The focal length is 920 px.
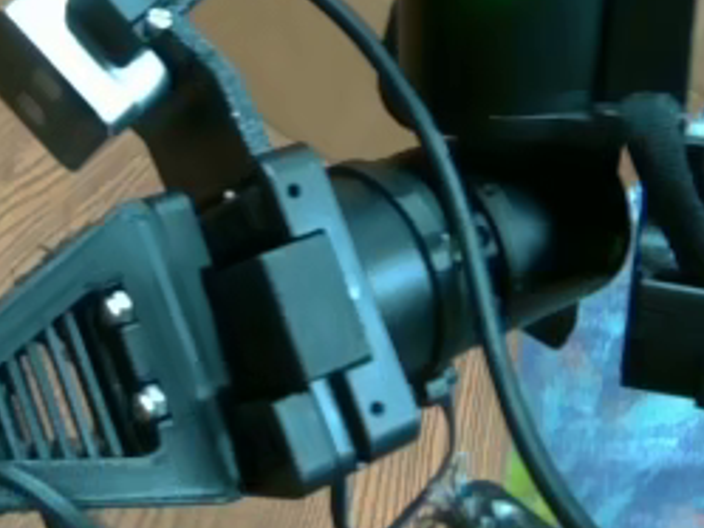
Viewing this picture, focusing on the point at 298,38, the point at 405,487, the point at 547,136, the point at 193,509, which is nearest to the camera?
the point at 547,136

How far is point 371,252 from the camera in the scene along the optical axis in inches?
8.30

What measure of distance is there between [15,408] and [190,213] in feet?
0.178

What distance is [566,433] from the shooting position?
40.90 inches

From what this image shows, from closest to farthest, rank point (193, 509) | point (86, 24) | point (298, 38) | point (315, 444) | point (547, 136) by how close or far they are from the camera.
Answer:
1. point (315, 444)
2. point (86, 24)
3. point (547, 136)
4. point (193, 509)
5. point (298, 38)

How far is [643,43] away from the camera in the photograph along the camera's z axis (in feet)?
0.720

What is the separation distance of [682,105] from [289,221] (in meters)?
0.102

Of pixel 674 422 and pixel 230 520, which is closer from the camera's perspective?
pixel 230 520

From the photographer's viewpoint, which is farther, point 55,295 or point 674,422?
point 674,422

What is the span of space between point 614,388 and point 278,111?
0.440 meters

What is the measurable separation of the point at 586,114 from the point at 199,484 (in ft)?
0.407

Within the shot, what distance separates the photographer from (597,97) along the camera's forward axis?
0.226 m

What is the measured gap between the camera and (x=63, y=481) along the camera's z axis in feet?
0.583

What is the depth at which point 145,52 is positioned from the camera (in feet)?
0.676

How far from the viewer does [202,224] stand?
0.648 ft

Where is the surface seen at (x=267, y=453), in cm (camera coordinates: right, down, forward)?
(-1.7, 3.6, 18.1)

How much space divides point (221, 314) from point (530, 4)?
9.9 centimetres

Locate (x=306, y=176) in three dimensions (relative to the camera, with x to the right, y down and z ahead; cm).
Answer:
(-0.9, -1.7, 18.2)

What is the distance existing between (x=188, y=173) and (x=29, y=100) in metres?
0.044

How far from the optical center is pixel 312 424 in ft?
0.584

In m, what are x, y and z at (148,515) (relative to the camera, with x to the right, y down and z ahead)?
(-0.116, 0.142, 0.520)

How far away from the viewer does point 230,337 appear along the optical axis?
18.8 cm

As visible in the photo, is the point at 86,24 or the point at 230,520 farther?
the point at 230,520
